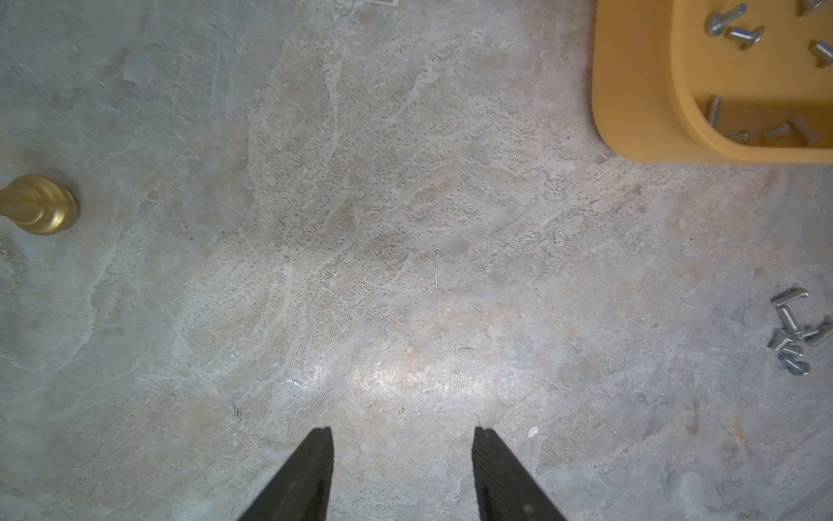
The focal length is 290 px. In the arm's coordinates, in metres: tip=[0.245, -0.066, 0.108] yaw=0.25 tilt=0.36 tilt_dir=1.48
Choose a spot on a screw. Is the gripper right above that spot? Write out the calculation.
Screw: pixel (718, 20)
Spot straight below the gripper: (387, 334)
Error right in the picture ≈ 0.202 m
Error up in the picture ≈ 0.182 m
Picture right, in the arm's axes = (cos(yaw), sin(yaw)) = (cos(0.25), sin(0.25)) = (0.969, 0.247)
Picture up, in the arm's axes = (-sin(yaw), cos(yaw)) = (-0.247, 0.969)
Move = error right × picture right + error up × picture up = 0.202 × (0.969, 0.247) + 0.182 × (-0.247, 0.969) = (0.151, 0.226) m
Goal = tip + move = (0.245, -0.066) + (0.151, 0.226) = (0.396, 0.160) m
Distance to move = √(0.151² + 0.226²) = 0.272 m
Lined up (within 0.02 m)? 0.272 ≥ 0.02, so no
